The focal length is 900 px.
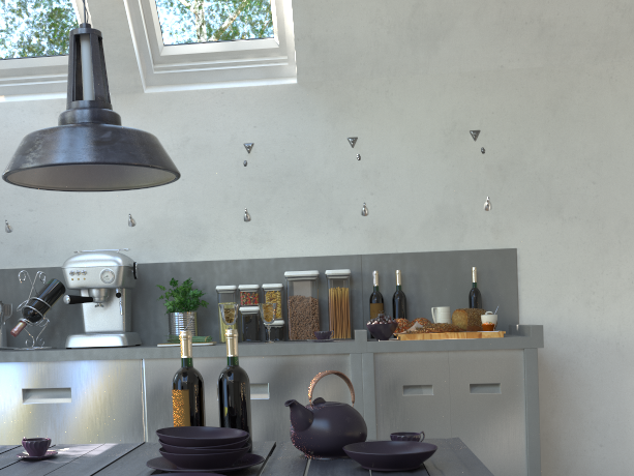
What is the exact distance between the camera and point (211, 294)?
4.67 meters

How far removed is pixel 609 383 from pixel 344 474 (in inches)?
112

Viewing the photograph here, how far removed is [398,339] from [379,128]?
1145mm

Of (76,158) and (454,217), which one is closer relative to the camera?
(76,158)

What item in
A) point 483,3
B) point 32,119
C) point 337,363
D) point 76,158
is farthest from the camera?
point 32,119

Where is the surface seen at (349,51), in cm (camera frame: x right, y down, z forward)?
(16, -91, 465)

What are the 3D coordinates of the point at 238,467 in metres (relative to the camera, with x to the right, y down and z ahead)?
(-0.19, 0.54, 2.08)

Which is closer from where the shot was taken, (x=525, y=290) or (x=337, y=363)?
(x=337, y=363)

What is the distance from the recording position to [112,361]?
4.12m

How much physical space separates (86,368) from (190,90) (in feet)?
5.16

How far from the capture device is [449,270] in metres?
4.64

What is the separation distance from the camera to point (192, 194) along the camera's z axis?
15.5 feet

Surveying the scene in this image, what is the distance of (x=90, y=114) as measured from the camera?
214 centimetres

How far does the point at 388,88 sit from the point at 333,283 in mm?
1027

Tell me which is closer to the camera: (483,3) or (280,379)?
(280,379)

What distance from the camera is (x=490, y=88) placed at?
472 cm

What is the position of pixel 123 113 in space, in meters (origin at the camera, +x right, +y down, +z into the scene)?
(-1.00, -0.65, 4.78)

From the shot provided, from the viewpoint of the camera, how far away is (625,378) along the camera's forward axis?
4580 mm

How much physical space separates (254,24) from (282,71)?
27cm

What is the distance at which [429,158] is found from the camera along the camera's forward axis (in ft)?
15.4

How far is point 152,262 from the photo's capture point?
4.71 meters

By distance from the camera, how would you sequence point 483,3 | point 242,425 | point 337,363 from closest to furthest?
point 242,425
point 337,363
point 483,3

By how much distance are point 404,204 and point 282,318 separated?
85 cm
